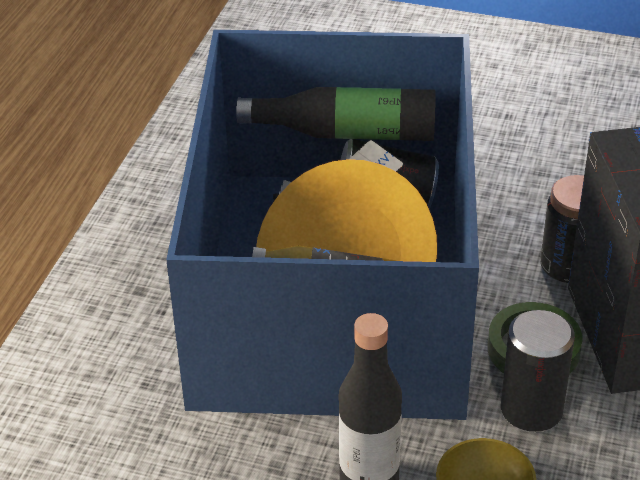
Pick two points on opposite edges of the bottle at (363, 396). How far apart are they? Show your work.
Physical size ≈ 5.8 cm
Opposite edges: (339, 396), (401, 396)
Size in the image = 401 - 339 = 62 px
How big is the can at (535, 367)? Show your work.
Physical size ≈ 13.1 cm
Opposite edges: (526, 430), (545, 311)
Size in the image = √((545 - 526)² + (430 - 311)²) = 121 px
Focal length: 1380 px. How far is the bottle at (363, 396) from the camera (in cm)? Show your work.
Distance = focal length · physical size / size in the image = 1380 · 5.8 / 62 = 129.1 cm
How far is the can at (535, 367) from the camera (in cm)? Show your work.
Distance = focal length · physical size / size in the image = 1380 · 13.1 / 121 = 149.4 cm
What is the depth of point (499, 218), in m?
1.702
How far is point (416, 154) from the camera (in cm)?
162.7
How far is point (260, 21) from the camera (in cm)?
203.9
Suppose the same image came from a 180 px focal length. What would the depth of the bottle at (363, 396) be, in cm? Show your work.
Distance = focal length · physical size / size in the image = 180 · 5.8 / 62 = 16.8 cm
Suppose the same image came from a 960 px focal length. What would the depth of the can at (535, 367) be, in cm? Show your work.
Distance = focal length · physical size / size in the image = 960 · 13.1 / 121 = 103.9 cm
